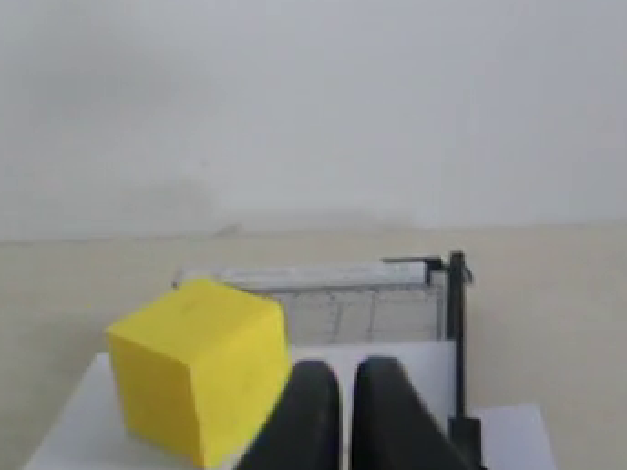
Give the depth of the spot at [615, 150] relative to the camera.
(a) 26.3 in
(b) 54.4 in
a
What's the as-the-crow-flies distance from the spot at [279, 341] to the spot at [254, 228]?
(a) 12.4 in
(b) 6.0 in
a
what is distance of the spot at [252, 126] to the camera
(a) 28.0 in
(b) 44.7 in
a
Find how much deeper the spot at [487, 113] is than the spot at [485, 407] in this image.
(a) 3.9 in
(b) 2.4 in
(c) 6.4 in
c
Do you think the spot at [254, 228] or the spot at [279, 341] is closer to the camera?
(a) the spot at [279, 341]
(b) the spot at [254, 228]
a
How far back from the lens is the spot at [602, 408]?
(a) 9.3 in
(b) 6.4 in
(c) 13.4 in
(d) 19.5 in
d
